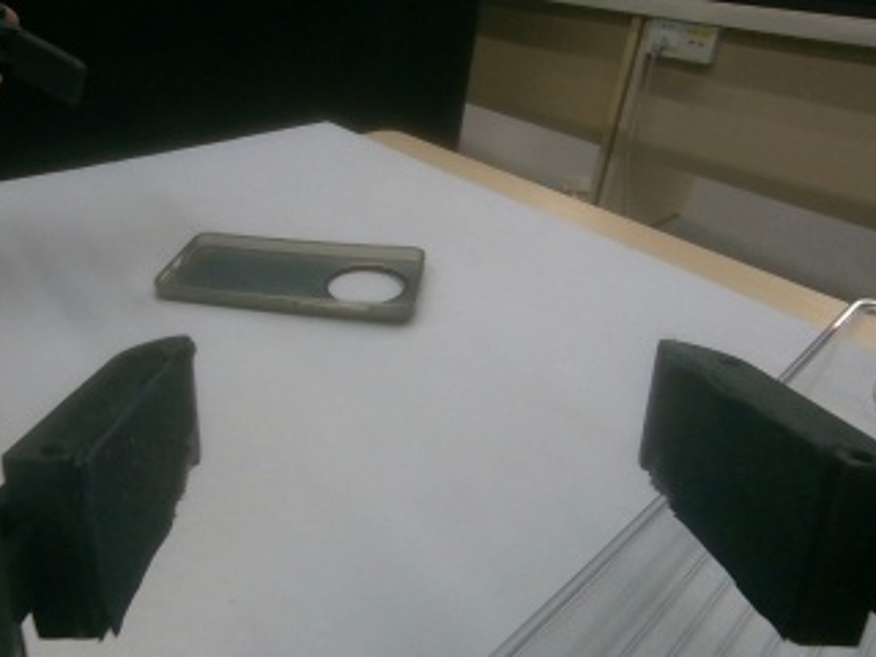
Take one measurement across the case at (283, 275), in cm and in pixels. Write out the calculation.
Physical size ≈ 17.1 cm
Opposite edges: (164, 266), (420, 287)
Size in the image = √((420 − 164)² + (287 − 266)²) = 257 px
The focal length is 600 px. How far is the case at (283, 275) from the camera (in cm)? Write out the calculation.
Depth = focal length × physical size ÷ size in the image = 600 × 17.1 ÷ 257 = 39.9 cm
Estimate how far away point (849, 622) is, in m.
0.068
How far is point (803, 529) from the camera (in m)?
0.067
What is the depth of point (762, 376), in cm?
8.3
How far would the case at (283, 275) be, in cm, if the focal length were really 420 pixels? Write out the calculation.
Depth = focal length × physical size ÷ size in the image = 420 × 17.1 ÷ 257 = 27.9 cm
